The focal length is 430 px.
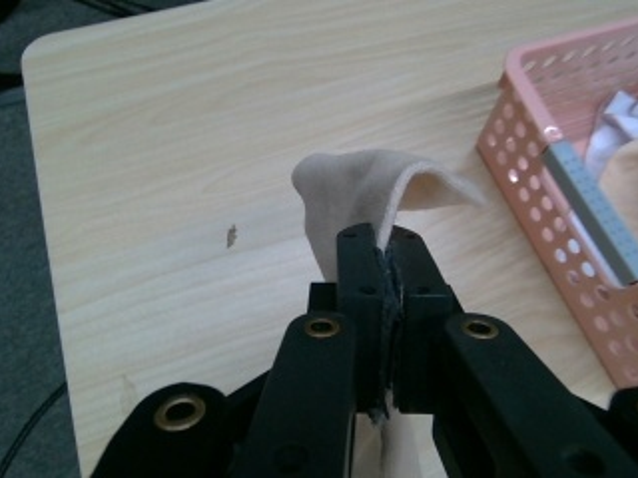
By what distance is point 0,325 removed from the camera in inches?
36.35

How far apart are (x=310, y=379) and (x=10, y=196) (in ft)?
4.01

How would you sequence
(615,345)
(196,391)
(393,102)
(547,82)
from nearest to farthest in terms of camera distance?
(196,391)
(615,345)
(547,82)
(393,102)

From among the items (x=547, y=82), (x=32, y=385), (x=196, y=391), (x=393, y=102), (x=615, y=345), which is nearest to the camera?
(x=196, y=391)

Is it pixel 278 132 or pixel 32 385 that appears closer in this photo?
pixel 278 132

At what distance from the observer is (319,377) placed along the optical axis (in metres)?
0.06

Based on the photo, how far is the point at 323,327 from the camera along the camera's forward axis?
7.5 cm

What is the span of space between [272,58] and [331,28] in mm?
60

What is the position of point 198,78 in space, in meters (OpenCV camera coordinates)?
(-0.093, -0.124, 0.336)

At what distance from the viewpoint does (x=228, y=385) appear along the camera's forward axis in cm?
24.8

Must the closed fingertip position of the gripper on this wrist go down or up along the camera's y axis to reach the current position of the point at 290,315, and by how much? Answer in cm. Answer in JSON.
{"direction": "down", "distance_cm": 4.0}

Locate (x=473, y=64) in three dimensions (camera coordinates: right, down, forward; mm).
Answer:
(128, -144, 350)

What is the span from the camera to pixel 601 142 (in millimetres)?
311

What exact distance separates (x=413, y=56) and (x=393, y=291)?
1.031ft

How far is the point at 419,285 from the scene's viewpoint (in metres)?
0.08

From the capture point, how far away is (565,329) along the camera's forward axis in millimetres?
265

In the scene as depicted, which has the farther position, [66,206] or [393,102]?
[393,102]

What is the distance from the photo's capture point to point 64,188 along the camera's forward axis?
297 mm

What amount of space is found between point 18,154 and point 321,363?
4.187 feet

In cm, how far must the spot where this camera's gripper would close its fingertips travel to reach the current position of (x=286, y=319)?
16.2

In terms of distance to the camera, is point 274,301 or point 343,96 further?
point 343,96

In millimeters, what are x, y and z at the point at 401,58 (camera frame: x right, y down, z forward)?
(68, -148, 351)

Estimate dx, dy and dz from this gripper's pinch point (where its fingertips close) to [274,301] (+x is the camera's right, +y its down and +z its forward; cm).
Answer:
(-4.3, 3.2, 15.6)

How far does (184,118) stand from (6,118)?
1082 millimetres

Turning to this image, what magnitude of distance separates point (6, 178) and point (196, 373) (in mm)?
1075

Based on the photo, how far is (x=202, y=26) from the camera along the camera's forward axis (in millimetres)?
357

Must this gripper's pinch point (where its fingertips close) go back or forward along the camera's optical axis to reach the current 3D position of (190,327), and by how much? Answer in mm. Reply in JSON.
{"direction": "forward", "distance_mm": 149}
